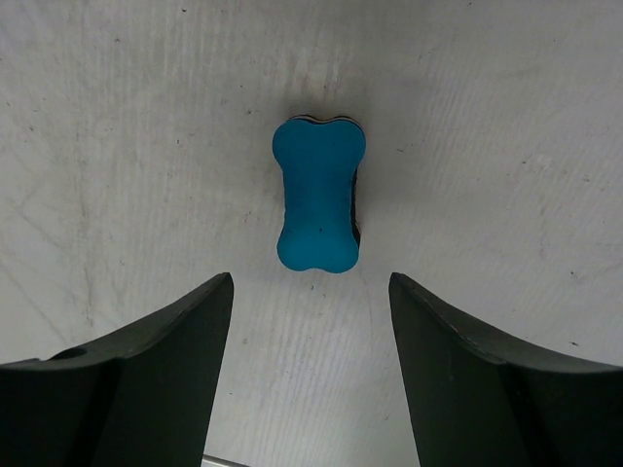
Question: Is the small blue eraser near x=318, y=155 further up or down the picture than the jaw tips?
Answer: Up.

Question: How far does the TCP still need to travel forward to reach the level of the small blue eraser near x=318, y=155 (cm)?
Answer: 4.8 centimeters forward.

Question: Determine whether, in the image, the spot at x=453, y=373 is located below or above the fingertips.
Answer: Below.

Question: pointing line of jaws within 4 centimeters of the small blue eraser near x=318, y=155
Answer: yes

